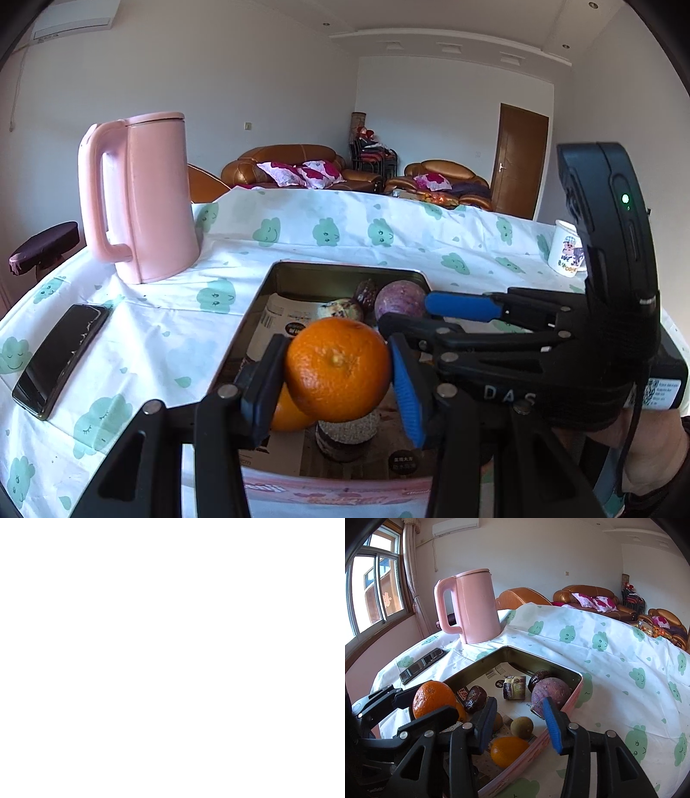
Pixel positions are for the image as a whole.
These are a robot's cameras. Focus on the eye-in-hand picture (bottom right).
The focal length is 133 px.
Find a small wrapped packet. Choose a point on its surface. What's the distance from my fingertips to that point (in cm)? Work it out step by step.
Where the fingertips would meet: at (520, 703), depth ≈ 12.9 cm
Small wrapped packet: at (514, 688), depth ≈ 17.3 cm
Ahead = object depth - fingertip depth = 17.3 - 12.9 = 4.4 cm
Right of the fingertips ≈ -0.7 cm
Down from the fingertips ≈ -0.7 cm
Straight-line distance = √(ahead² + right² + down²) = √(4.4² + (-0.7)² + (-0.7)²) = 4.5 cm
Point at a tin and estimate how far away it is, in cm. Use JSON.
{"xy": [579, 688], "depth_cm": 14.2}
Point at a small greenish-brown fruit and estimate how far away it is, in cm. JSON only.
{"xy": [522, 727], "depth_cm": 12.8}
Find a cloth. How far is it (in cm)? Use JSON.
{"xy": [614, 651], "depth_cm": 26.0}
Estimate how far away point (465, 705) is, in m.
0.161
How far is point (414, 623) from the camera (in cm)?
142.9
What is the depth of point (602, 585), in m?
2.497
